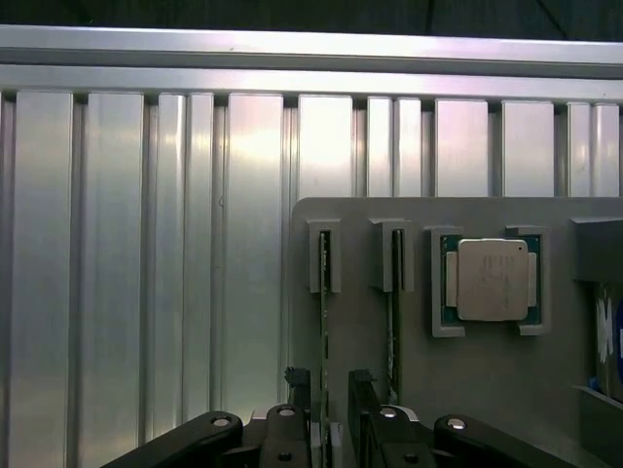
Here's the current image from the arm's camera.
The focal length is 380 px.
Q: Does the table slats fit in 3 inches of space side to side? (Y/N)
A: Y.
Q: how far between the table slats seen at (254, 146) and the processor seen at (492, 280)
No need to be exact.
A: 6 inches.
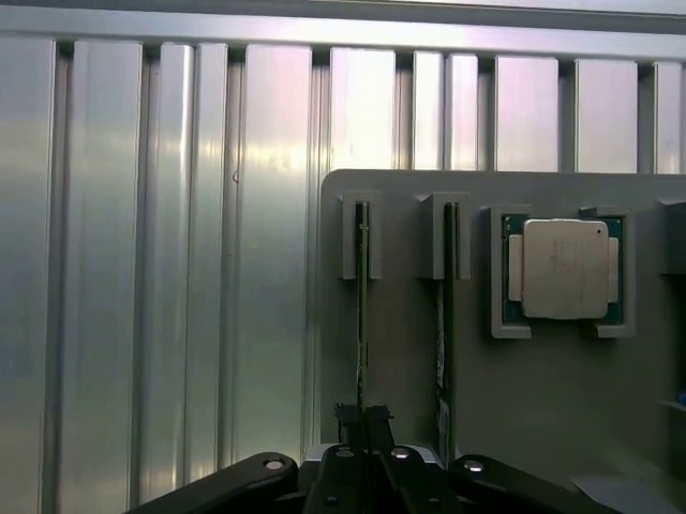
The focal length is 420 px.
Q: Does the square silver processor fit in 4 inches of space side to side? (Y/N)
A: Y.
